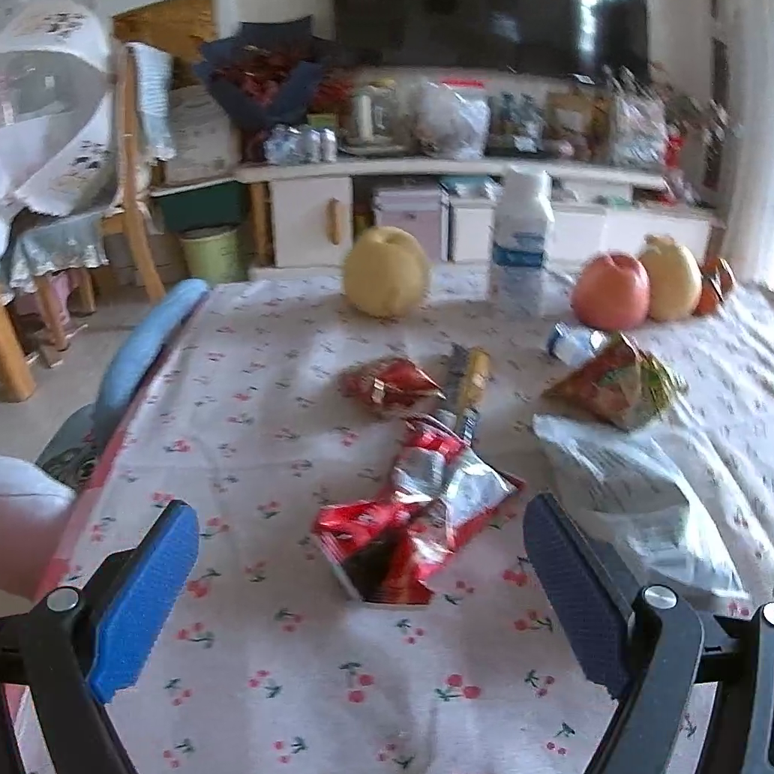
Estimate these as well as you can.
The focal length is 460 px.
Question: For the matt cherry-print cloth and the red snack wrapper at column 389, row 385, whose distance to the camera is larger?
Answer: The red snack wrapper.

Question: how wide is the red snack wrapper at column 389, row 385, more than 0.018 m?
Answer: Yes.

